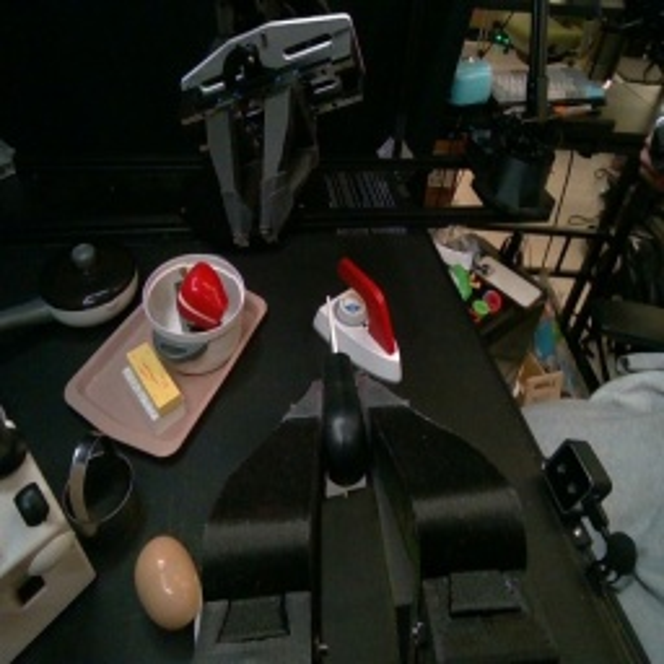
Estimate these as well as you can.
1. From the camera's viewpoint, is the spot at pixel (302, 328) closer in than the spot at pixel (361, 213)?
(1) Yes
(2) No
1
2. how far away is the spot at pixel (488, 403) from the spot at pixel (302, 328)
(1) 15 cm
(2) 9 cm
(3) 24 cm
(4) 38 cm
3
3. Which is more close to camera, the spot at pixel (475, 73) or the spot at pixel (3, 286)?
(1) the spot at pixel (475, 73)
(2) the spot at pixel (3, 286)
2
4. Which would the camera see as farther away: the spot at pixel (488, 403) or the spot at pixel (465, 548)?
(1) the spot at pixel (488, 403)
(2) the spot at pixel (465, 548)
1
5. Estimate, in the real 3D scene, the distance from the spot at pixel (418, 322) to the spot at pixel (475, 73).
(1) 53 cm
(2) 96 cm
1
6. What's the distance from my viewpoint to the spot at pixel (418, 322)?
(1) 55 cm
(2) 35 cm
1
